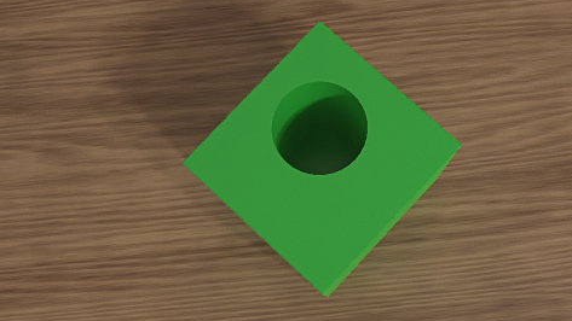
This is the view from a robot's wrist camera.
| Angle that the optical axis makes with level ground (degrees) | 77 |
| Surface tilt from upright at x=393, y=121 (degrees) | 90 |
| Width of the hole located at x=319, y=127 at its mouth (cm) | 3.7 |
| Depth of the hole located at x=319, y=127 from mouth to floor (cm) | 7.3 |
